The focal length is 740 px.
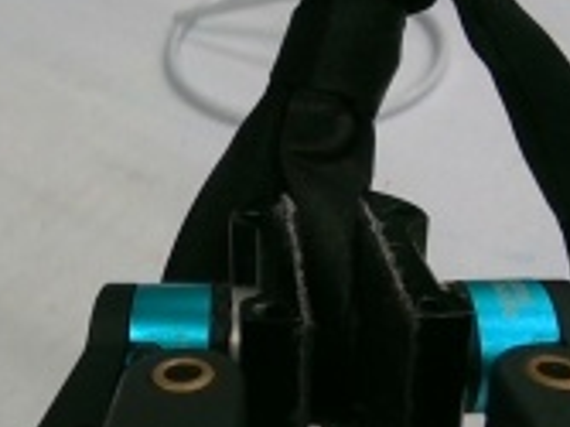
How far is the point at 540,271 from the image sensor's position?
26.0 cm

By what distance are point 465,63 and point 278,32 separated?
0.095 meters

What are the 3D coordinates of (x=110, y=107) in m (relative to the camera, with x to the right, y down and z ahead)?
(-0.080, -0.048, 0.336)

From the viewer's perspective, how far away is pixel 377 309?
9.0 cm

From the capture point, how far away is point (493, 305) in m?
0.086

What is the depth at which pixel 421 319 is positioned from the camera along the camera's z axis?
0.078 meters

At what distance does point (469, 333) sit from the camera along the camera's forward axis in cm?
8.0

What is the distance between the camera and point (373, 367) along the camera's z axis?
0.091 metres

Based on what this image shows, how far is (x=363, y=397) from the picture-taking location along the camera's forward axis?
3.72 inches

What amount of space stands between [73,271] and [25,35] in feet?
0.578

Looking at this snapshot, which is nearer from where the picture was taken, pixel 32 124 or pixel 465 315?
pixel 465 315

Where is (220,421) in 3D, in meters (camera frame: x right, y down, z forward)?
(-0.006, 0.018, 0.063)

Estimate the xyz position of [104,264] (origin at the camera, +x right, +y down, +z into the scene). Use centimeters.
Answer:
(-6.5, 1.8, 26.5)

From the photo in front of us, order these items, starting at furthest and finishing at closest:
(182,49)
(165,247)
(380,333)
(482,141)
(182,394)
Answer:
1. (182,49)
2. (482,141)
3. (165,247)
4. (380,333)
5. (182,394)

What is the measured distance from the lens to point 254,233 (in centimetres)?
9.7

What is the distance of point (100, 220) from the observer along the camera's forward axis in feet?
0.923

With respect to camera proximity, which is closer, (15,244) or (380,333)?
(380,333)

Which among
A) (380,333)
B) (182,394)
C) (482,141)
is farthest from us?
(482,141)

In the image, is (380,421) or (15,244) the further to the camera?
(15,244)

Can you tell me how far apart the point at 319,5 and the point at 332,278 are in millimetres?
40

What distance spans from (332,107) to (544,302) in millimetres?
40

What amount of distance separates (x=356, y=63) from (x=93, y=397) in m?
0.060

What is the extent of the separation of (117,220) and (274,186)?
0.182m
